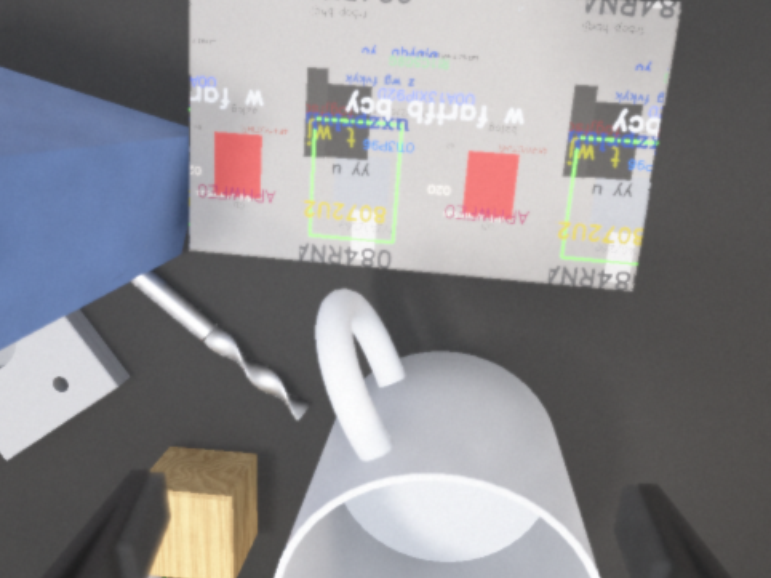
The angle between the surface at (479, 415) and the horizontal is 90°.
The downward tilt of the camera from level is 75°.
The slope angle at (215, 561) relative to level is 0°.
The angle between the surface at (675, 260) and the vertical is 90°.
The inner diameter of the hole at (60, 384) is 0.6 centimeters.
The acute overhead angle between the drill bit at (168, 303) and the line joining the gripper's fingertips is 40°.
